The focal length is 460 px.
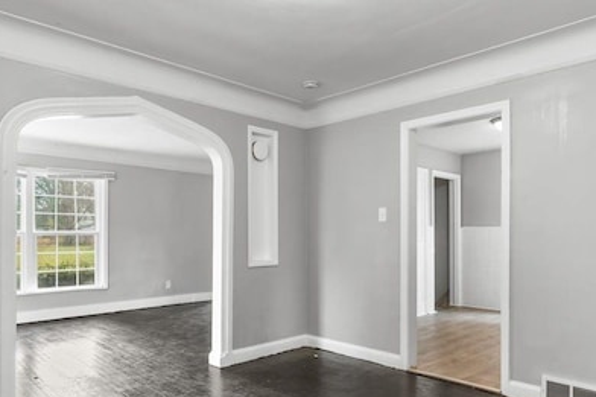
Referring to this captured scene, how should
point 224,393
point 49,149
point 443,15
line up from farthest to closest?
point 49,149, point 224,393, point 443,15

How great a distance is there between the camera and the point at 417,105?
13.8ft

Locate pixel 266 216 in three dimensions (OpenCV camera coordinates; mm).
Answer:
(-321, 201, 4839)

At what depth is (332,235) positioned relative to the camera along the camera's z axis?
16.1 feet

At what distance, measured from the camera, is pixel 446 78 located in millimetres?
3954

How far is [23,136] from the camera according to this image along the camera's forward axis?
650cm

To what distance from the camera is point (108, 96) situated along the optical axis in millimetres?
3667

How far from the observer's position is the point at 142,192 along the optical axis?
7845 mm

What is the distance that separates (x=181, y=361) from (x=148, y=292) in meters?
3.60

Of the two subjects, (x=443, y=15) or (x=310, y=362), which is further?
(x=310, y=362)

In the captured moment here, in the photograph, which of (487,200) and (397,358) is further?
(487,200)

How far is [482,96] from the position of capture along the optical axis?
12.3 feet

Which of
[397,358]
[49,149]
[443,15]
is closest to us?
[443,15]

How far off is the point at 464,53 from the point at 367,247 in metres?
1.94

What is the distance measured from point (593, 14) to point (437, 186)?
5.34 meters

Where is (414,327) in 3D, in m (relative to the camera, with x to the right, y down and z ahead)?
(1.08, 1.21, 4.23)

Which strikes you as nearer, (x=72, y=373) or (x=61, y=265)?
(x=72, y=373)

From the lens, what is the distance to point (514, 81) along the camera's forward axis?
11.7 ft

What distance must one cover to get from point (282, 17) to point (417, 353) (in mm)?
3336

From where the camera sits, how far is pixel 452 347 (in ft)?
16.0

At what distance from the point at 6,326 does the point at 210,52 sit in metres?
2.40

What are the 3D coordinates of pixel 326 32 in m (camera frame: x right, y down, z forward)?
(0.20, -1.12, 3.25)

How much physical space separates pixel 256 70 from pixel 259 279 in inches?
78.4
